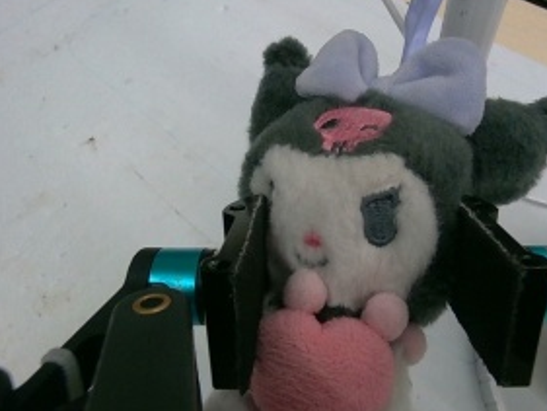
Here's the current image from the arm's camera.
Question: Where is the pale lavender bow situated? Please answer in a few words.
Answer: On top of the toy's head

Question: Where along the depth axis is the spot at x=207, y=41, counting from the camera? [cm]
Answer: 34.3

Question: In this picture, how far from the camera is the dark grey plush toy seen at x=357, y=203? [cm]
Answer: 8.7

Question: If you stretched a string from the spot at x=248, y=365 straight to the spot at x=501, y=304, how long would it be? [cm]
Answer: 4.8

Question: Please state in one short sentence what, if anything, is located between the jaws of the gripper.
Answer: A dark grey and white plush character toy is between the jaws of the gripper.

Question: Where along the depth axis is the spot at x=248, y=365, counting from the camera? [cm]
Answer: 8.1

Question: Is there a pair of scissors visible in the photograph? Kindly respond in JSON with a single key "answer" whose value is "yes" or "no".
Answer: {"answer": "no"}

